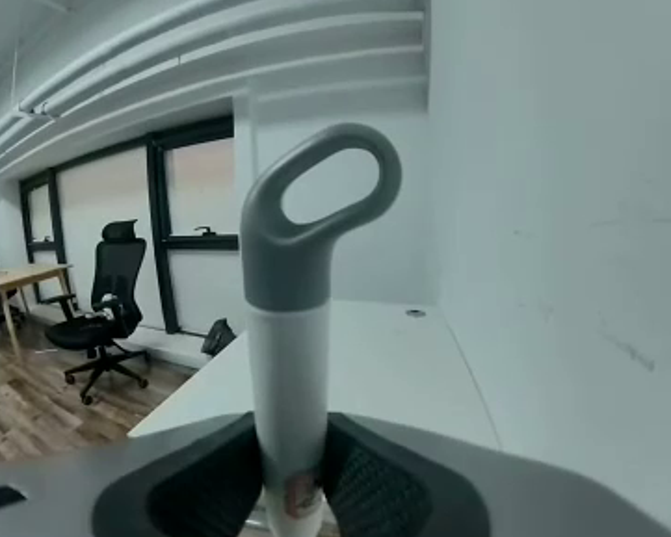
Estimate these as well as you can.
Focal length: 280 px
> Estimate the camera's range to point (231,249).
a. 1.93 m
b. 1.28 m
a. 1.93 m
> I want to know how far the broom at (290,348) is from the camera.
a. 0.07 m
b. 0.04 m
a. 0.07 m
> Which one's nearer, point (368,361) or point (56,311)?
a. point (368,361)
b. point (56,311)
a. point (368,361)
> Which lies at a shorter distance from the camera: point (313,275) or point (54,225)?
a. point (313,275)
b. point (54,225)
a. point (313,275)
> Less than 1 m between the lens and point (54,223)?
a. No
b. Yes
a. No
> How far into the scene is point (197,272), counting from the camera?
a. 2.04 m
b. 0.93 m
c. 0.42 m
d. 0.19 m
a. 2.04 m
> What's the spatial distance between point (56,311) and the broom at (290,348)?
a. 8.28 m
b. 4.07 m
b. 4.07 m
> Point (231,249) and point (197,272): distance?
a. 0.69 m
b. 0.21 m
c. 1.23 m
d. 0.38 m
d. 0.38 m
